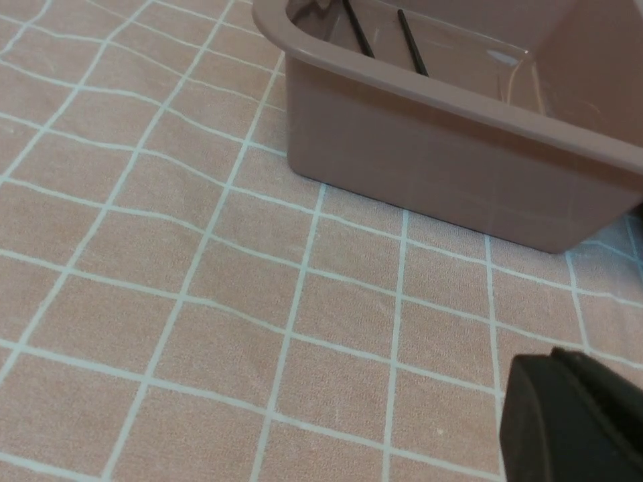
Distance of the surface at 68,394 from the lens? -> 212 mm
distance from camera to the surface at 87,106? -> 316 mm
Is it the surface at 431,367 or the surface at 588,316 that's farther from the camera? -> the surface at 588,316
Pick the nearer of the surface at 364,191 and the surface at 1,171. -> the surface at 1,171
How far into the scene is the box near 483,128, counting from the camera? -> 267 mm
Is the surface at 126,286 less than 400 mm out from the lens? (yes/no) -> yes
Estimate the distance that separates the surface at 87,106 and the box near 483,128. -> 200 mm
